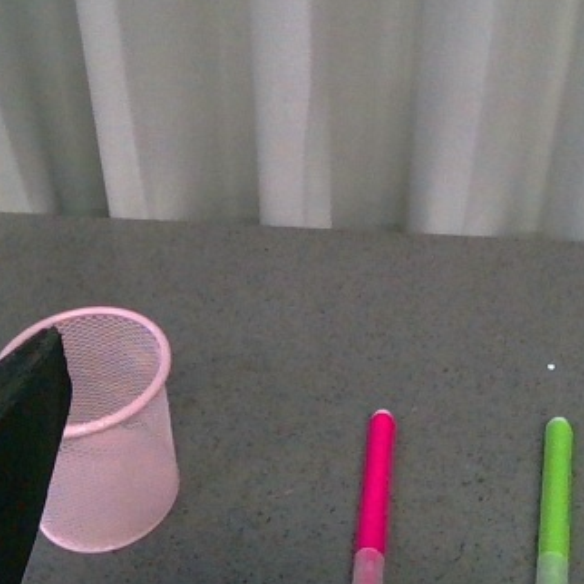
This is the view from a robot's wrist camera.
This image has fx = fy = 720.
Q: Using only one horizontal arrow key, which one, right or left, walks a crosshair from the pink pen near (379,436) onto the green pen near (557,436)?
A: right
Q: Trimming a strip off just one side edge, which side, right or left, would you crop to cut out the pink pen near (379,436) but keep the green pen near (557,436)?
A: left
